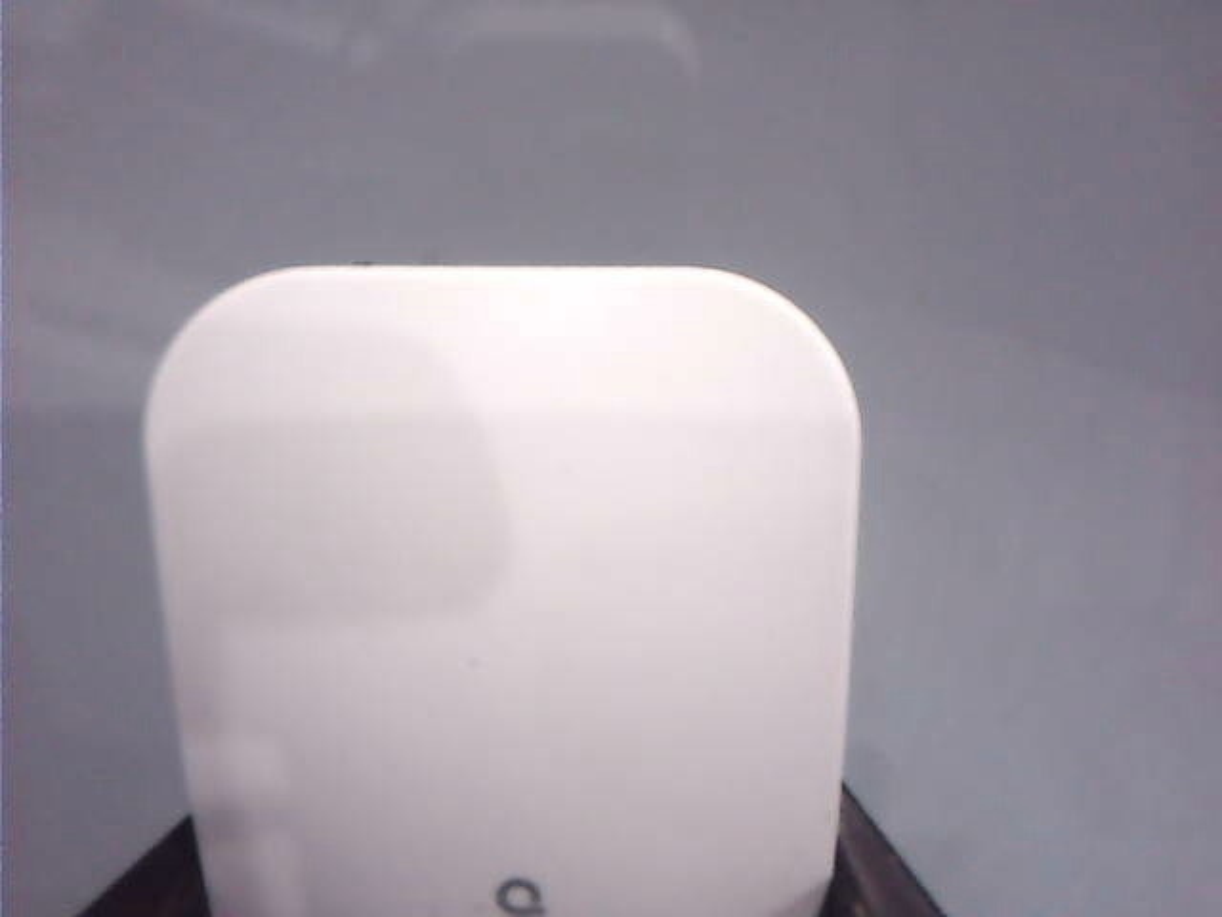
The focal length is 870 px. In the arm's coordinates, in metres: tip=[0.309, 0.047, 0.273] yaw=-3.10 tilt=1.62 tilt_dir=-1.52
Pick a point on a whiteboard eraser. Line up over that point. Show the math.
Whiteboard eraser: at (506, 595)
Where the gripper would land: (540, 793)
Error right in the image ≈ -0.010 m
Error up in the image ≈ -0.006 m, ignoring height (the point only appears above the landing spot because of the viewpoint)
Image right, in the arm's axes = (cos(yaw), sin(yaw)) = (cos(-3.10), sin(-3.10)) = (-0.999, -0.042)
Image up, in the arm's axes = (-sin(yaw), cos(yaw)) = (0.042, -0.999)
Move = error right × image right + error up × image up = -0.010 × (-0.999, -0.042) + (-0.006) × (0.042, -0.999) = (0.010, 0.006) m
New position = tip + move = (0.309, 0.047) + (0.010, 0.006) = (0.319, 0.053) m
Distance to move = √(0.010² + 0.006²) = 0.012 m
Lined up before moving (within 0.02 m)? 0.012 < 0.02, so yes
